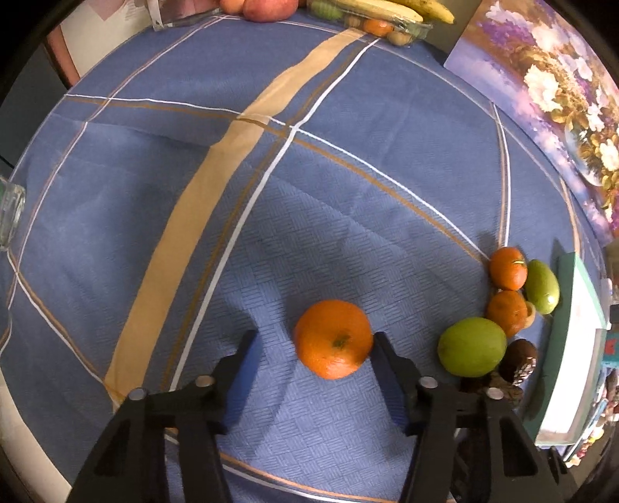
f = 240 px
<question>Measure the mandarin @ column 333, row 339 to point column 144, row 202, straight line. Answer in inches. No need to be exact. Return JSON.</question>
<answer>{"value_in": 6}</answer>
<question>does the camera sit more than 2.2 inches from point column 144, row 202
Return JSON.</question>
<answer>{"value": true}</answer>
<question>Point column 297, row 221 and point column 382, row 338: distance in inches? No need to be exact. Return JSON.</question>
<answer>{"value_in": 3}</answer>
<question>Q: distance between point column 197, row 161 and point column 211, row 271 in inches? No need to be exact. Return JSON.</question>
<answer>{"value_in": 3}</answer>
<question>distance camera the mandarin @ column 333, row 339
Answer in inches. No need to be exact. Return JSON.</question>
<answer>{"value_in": 4}</answer>
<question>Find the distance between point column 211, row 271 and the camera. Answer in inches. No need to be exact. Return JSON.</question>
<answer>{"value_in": 5}</answer>
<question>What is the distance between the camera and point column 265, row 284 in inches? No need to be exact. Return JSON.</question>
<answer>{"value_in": 5}</answer>
